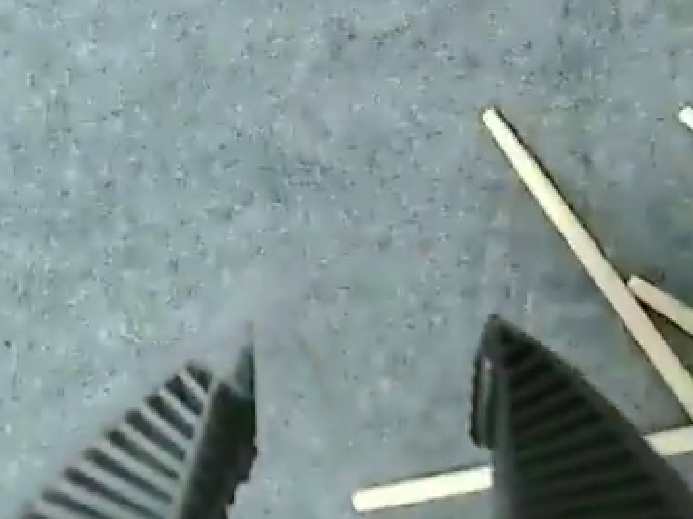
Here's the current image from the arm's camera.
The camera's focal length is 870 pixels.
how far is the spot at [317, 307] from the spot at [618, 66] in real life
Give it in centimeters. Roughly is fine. Straight line: 11 centimeters.
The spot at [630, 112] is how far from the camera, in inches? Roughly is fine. Somewhere near 9 inches.
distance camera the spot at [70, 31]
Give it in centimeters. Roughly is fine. I'd say 29 centimeters.
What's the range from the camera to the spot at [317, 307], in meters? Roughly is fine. Depth: 0.25 meters.
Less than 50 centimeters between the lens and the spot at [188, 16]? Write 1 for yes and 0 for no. 1
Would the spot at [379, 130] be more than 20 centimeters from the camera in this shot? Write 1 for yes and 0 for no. 1
